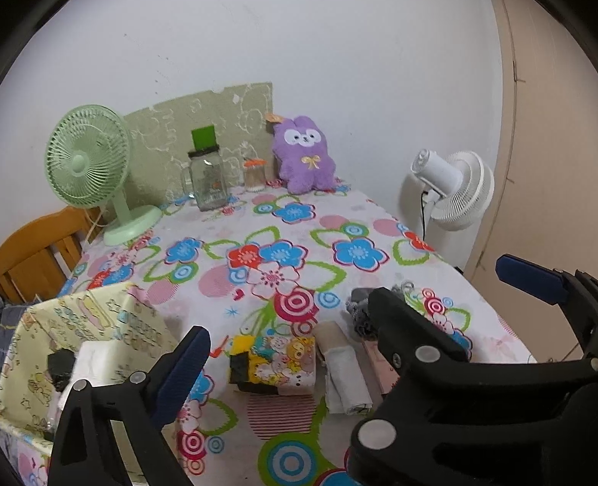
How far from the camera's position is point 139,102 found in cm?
42.7

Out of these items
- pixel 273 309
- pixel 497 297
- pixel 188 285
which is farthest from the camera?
pixel 497 297

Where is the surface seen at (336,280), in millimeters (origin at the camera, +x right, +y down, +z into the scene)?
(47, 47, 289)

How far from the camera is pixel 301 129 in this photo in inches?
21.40

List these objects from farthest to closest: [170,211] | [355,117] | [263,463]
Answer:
1. [355,117]
2. [170,211]
3. [263,463]

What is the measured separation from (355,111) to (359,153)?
13.7 centimetres

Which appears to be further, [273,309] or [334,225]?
[334,225]

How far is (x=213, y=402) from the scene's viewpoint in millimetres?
162

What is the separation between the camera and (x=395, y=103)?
0.62 meters

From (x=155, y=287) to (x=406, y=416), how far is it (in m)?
0.35

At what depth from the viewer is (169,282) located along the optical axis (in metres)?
0.30

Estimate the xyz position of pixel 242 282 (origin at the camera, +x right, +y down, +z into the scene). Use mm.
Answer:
(-74, 51, 297)

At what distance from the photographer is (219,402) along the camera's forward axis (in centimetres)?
16.4

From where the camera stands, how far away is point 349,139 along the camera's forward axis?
65.7cm

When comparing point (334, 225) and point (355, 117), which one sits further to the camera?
point (355, 117)

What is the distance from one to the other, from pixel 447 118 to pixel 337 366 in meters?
0.95

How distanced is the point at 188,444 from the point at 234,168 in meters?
0.62

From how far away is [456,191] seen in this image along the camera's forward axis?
1.975ft

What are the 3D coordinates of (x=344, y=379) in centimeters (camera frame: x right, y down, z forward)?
(3.7, 10.9, 16.4)

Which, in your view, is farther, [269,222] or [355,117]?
[355,117]

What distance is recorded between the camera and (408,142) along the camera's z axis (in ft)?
2.32

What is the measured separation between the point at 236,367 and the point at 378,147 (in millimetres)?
736

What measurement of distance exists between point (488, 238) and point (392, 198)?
2.252 feet
